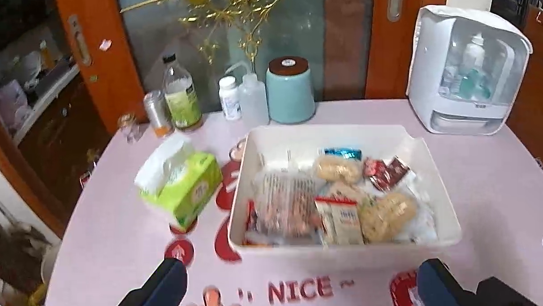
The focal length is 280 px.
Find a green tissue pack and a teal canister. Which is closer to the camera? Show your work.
Green tissue pack: pixel (192, 183), depth: about 43.6 cm
Teal canister: pixel (289, 84), depth: about 55.8 cm
Compare the depths: 43.6 < 55.8
Closer: green tissue pack
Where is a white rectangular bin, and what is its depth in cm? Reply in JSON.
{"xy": [269, 146], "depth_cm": 51.8}
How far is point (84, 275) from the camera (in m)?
0.380
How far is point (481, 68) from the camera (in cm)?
48.6
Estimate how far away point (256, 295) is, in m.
0.374
